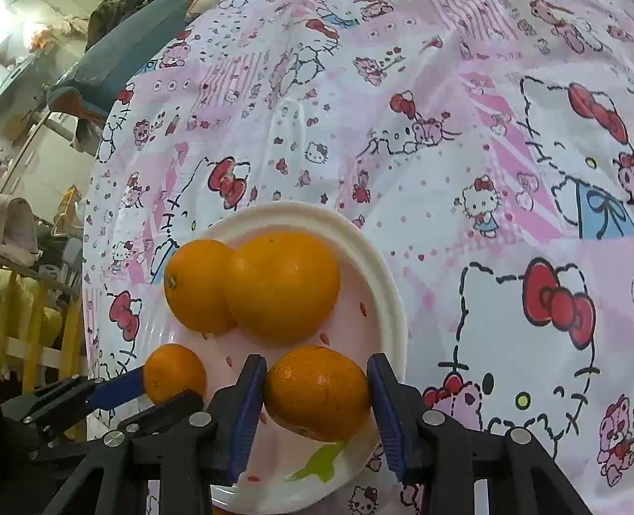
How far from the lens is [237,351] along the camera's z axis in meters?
0.19

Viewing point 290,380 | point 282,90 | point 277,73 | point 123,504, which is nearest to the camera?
point 123,504

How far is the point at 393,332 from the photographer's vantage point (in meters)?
0.14

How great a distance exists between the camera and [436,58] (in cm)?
19.5

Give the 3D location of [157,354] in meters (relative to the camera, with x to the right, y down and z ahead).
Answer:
(-0.100, 0.058, 0.160)

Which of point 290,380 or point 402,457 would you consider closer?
point 402,457

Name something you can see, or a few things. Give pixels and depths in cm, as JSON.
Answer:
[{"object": "cloth", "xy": [524, 157], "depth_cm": 14.4}, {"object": "white plate", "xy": [387, 274], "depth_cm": 14.7}]

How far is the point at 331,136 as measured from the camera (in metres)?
0.21

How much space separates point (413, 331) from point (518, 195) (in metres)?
0.10

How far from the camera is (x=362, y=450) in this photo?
114 millimetres

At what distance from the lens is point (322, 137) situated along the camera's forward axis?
21.3 cm

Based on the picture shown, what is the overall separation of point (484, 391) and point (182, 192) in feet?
0.97

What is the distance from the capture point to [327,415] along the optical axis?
93mm

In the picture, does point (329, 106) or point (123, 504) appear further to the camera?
point (329, 106)

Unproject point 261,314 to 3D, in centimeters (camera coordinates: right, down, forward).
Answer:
(-2.8, 2.8, 14.6)

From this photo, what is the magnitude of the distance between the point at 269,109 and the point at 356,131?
0.366 feet

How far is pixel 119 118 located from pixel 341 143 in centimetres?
34.8

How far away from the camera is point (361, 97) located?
22.6cm
